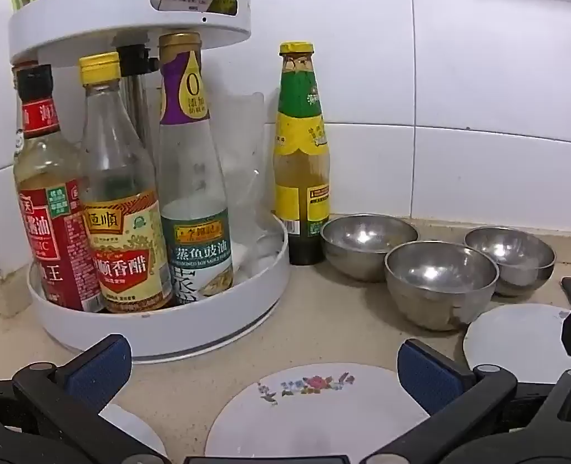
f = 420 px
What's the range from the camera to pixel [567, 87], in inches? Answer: It's about 17in away.
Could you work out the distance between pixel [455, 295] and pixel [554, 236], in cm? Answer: My estimate is 28cm.
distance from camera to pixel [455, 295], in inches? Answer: Its depth is about 13in.
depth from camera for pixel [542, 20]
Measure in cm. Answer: The camera is 40cm from pixel [542, 20].
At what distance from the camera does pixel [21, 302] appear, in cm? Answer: Close to 43cm.
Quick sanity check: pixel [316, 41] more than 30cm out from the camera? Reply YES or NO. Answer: YES
